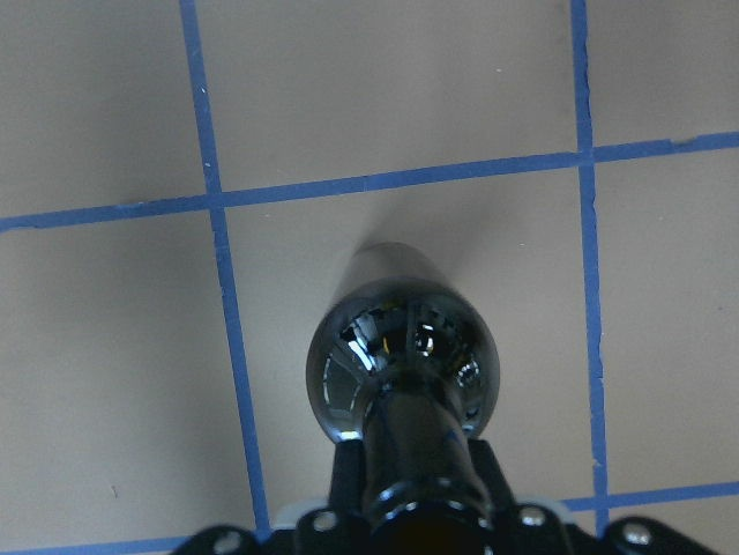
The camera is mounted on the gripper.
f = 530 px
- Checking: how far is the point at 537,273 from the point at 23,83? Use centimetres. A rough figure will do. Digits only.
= 36
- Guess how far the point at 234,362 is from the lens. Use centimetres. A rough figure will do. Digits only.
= 37
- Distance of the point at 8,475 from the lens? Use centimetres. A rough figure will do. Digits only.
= 38
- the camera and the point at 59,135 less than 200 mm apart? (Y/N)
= N
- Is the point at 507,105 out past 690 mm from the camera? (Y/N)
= N
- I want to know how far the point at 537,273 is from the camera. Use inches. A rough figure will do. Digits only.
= 14
